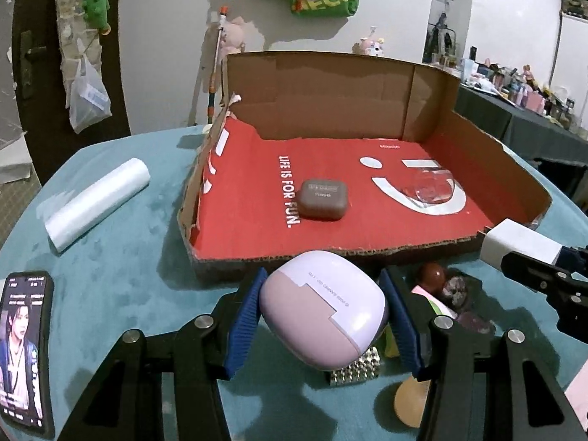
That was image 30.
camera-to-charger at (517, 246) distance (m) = 0.140
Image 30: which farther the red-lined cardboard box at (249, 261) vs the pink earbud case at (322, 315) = red-lined cardboard box
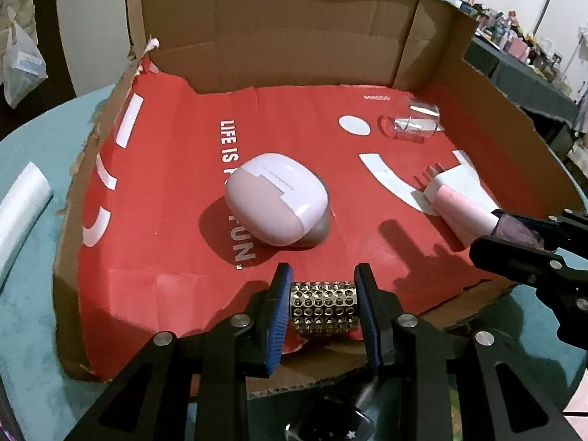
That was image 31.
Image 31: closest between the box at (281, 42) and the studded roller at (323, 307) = studded roller
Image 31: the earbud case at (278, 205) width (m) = 0.046
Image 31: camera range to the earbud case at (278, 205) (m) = 0.119
